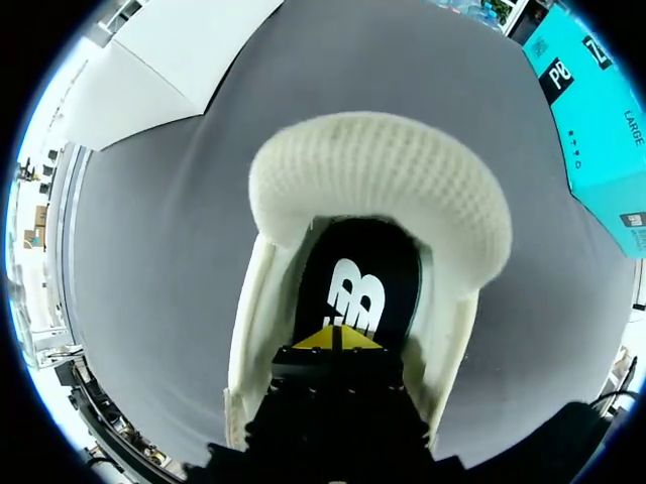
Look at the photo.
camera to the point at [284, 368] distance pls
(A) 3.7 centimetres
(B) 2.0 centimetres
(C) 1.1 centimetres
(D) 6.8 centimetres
(D)
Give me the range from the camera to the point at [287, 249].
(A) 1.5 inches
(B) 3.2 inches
(B)
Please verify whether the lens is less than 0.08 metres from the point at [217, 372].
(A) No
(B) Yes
(A)
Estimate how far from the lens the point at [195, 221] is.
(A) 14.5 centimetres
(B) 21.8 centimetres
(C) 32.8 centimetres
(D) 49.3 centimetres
(A)
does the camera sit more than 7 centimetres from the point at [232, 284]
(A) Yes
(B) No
(A)
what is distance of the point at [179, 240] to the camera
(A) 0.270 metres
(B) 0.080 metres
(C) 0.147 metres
(C)
